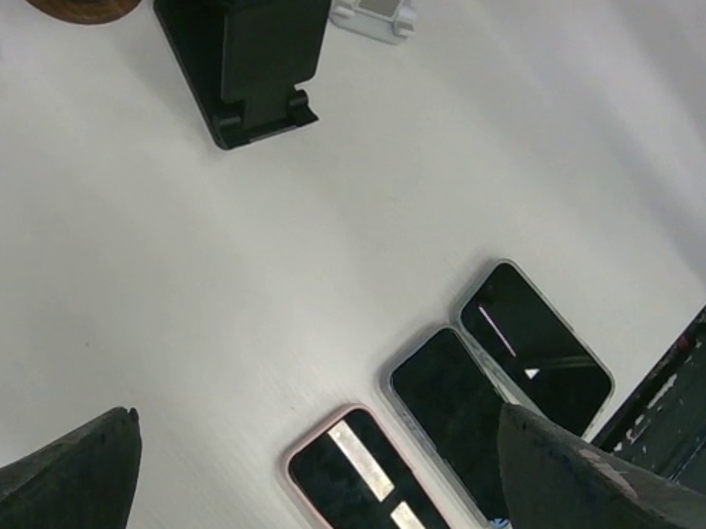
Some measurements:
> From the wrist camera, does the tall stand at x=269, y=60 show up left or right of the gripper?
Left.
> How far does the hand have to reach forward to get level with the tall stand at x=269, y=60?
0.28 metres.
